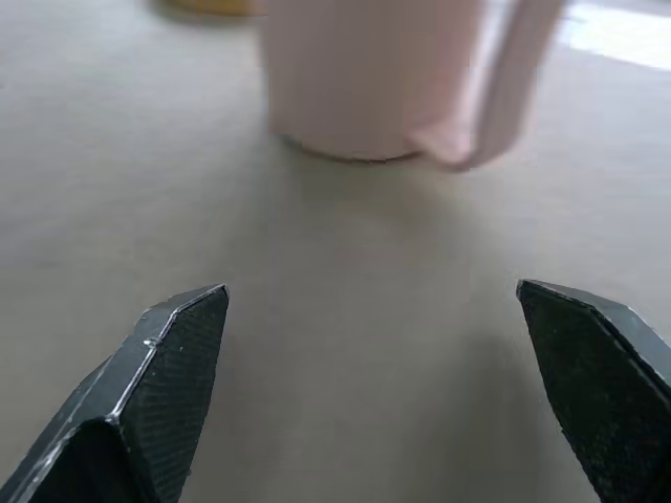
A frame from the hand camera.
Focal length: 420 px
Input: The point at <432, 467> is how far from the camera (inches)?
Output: Around 3.3 inches.
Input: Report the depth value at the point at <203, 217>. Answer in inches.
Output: Around 5.1 inches.
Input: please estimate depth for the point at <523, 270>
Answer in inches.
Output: Around 4.5 inches.
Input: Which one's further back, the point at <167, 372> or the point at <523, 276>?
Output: The point at <523, 276>.
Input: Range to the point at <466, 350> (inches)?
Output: Around 3.9 inches.
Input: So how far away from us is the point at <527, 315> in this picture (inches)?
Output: Around 3.9 inches.
